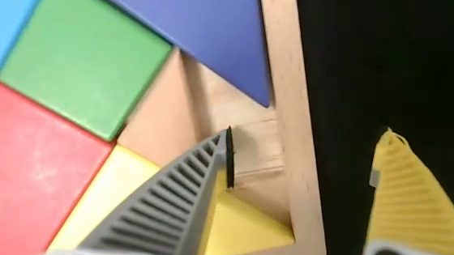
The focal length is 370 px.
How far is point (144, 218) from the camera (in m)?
0.086
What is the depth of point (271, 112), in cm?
11.9
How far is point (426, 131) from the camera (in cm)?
12.1
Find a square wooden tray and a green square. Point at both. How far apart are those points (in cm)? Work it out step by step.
Square wooden tray: pixel (276, 172), depth ≈ 12.4 cm
Green square: pixel (83, 59), depth ≈ 10.6 cm
Difference in the image plane ≈ 6.7 cm
Depth difference = 12.4 − 10.6 = 1.8 cm
Total distance = √(difference in the image plane² + depth difference²) = √(6.7² + 1.8²) = 6.9 cm
